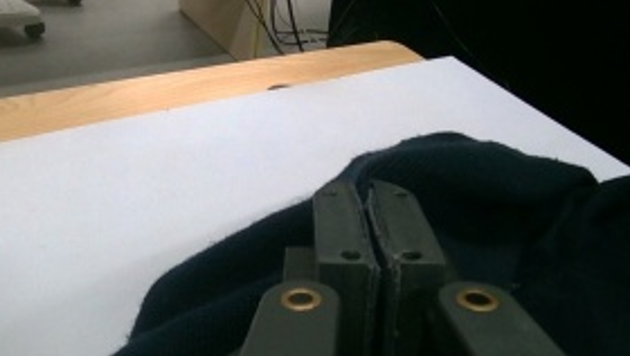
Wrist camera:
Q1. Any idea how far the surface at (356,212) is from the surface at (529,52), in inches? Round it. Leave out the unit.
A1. 40

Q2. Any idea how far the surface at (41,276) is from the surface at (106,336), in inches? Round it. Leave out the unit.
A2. 2

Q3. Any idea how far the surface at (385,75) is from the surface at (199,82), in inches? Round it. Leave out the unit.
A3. 8

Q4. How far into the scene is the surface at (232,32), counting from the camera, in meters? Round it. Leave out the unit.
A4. 1.84

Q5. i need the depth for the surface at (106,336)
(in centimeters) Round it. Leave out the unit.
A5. 26

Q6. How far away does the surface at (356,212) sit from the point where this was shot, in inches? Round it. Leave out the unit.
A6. 4

